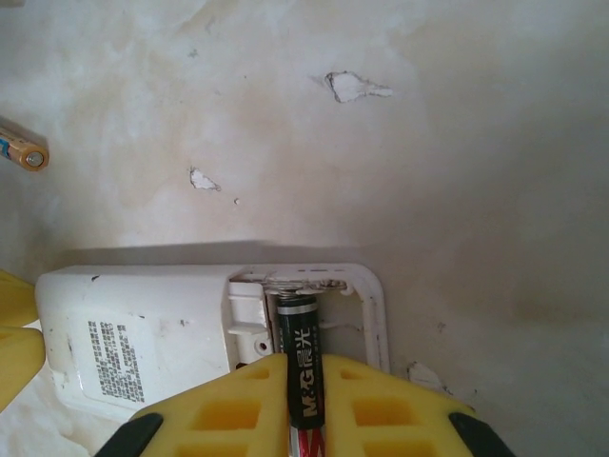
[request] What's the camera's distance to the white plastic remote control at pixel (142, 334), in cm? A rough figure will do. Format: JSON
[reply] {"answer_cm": 11}
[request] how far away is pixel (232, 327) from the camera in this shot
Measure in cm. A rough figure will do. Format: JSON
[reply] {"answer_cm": 9}
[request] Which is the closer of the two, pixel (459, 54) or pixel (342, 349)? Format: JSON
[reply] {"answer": "pixel (459, 54)"}
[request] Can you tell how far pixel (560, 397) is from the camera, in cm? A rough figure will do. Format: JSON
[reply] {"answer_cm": 8}
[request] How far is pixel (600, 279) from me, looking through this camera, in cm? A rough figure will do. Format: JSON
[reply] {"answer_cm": 7}
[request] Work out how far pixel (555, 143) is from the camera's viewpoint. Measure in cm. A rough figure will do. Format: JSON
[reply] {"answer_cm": 7}
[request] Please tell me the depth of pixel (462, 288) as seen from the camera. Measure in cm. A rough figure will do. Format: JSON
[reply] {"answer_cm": 8}
